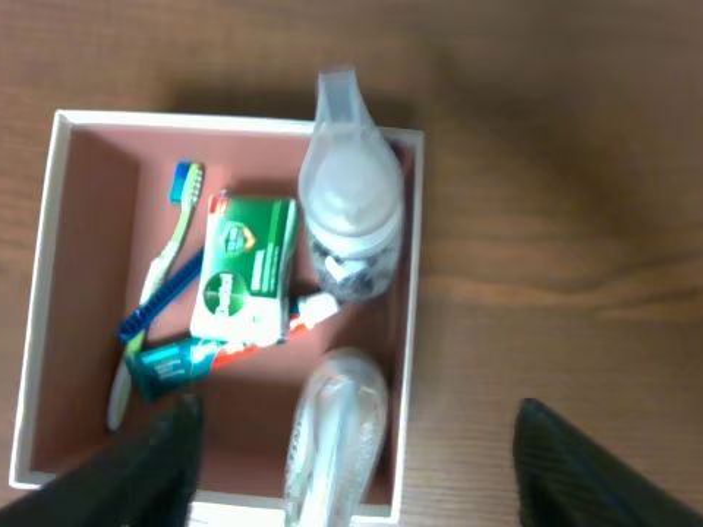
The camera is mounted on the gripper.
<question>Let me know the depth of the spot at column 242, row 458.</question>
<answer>The range from the camera to the spot at column 242, row 458 is 294 millimeters.</answer>
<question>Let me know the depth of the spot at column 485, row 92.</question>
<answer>The range from the camera to the spot at column 485, row 92 is 330 millimeters.</answer>
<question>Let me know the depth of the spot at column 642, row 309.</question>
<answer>The range from the camera to the spot at column 642, row 309 is 315 millimeters.</answer>
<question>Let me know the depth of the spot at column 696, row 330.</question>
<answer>The range from the camera to the spot at column 696, row 330 is 313 millimeters.</answer>
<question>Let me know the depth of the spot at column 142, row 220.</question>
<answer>The range from the camera to the spot at column 142, row 220 is 328 millimeters.</answer>
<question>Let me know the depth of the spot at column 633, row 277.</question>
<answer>The range from the camera to the spot at column 633, row 277 is 317 millimeters.</answer>
